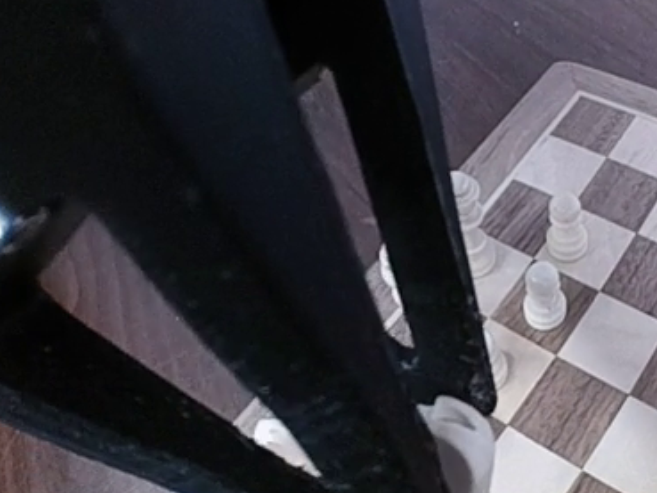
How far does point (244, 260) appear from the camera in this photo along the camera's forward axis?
0.043m

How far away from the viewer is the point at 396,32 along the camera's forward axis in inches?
2.94

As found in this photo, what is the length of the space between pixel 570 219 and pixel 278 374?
178mm

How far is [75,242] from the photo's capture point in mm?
366

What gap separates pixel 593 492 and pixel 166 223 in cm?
17.6

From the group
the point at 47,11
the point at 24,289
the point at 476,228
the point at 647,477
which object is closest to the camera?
the point at 47,11

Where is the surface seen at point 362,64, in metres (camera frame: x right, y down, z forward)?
(0.004, -0.024, 0.077)

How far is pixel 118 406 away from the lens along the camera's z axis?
0.068m

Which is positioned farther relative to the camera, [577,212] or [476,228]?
[476,228]

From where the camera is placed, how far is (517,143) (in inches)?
10.30

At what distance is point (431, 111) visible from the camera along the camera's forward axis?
8.2 centimetres

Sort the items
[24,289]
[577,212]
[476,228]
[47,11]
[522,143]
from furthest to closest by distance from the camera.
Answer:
1. [522,143]
2. [476,228]
3. [577,212]
4. [24,289]
5. [47,11]

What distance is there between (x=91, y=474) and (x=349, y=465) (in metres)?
0.251

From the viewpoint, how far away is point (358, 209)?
0.302 metres

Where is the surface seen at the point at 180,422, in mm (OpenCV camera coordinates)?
(-18, 21, 70)

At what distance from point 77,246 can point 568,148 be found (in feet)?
0.956

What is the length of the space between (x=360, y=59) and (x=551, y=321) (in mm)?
155

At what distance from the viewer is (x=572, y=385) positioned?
0.190m

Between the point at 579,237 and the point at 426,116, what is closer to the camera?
the point at 426,116

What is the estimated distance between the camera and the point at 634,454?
16.9cm

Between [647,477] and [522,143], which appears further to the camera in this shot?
[522,143]

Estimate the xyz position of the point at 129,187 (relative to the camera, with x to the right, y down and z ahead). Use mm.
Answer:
(-13, -4, 39)

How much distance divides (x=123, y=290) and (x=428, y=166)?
11.03 inches
